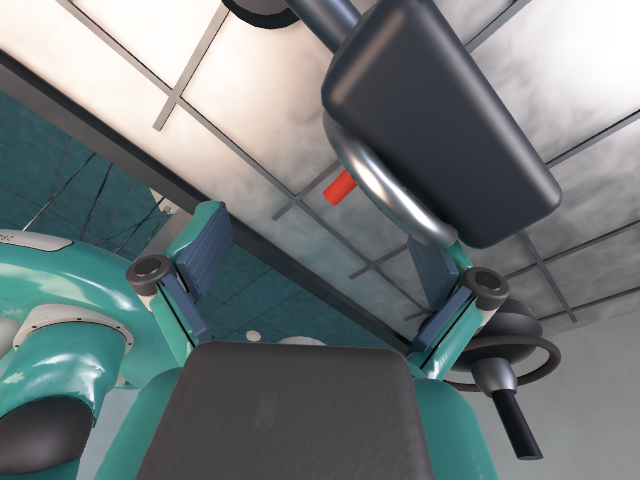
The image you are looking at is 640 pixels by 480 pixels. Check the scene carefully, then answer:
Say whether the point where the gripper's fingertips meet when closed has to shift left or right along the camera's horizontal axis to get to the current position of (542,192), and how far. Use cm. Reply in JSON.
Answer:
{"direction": "right", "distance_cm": 7.3}

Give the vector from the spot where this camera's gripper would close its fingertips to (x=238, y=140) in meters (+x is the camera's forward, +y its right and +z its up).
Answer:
(0.175, -0.100, 0.113)

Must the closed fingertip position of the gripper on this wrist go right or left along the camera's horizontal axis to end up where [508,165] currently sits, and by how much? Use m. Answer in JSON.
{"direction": "right", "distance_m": 0.058}

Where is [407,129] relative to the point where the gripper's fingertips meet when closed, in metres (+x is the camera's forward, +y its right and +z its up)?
(-0.063, 0.025, 0.022)

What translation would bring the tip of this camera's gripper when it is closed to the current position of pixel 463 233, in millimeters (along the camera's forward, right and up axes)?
(-40, 54, -7)

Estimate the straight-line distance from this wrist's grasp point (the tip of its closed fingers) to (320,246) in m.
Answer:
0.28

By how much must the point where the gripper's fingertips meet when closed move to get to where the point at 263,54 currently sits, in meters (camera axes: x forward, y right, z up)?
(0.118, -0.057, 0.177)

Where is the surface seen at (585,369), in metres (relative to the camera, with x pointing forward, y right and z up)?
(1.809, 1.893, -0.923)

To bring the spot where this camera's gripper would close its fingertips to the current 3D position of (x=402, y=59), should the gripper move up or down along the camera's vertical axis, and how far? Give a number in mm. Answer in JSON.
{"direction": "up", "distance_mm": 35}

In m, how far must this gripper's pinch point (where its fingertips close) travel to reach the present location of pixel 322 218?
0.25

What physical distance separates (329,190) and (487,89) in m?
0.09

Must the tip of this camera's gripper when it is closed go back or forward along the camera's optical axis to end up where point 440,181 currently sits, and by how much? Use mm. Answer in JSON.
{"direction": "back", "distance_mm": 54}

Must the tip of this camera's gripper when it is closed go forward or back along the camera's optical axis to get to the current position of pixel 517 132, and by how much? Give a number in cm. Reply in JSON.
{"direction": "back", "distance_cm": 6.2}

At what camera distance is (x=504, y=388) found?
447 mm

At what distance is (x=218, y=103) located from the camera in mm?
285

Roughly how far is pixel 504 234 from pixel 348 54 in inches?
3.20

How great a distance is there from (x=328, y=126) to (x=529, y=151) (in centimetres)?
6.2

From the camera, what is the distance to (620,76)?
9.99 inches

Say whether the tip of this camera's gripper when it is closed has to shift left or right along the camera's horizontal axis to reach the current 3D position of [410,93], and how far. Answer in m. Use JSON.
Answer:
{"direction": "right", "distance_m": 0.024}

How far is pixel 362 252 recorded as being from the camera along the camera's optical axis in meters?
0.42
